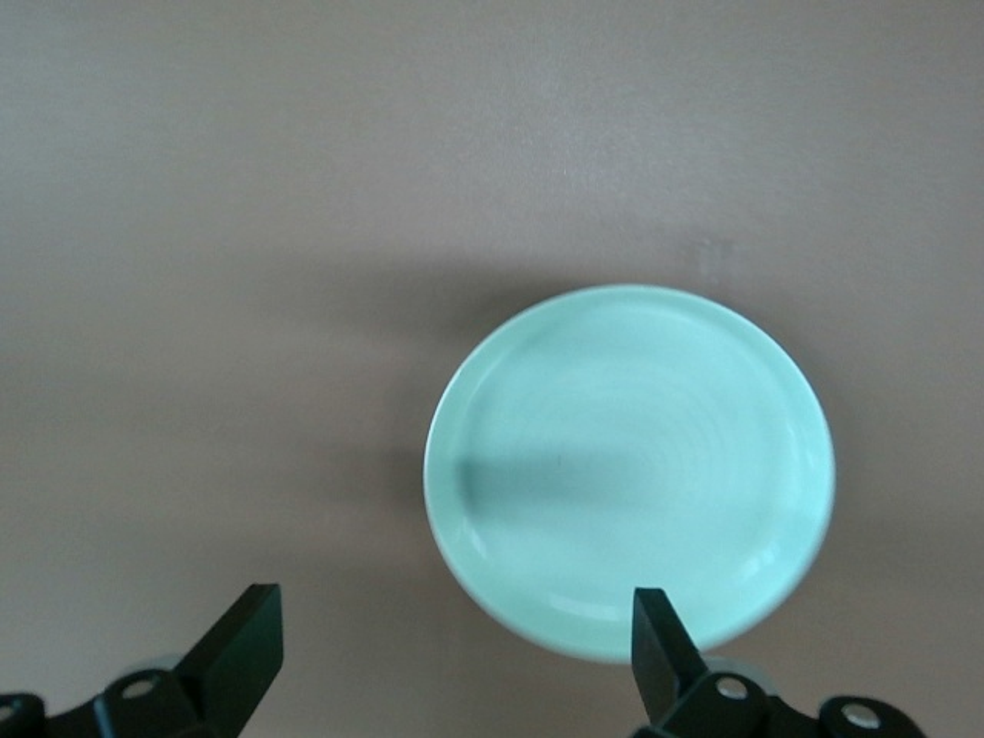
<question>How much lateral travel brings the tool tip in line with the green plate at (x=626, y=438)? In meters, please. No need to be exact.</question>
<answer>About 0.07 m right.</answer>
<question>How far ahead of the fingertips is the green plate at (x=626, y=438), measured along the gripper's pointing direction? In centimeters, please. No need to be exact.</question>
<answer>About 12 cm along the axis.</answer>
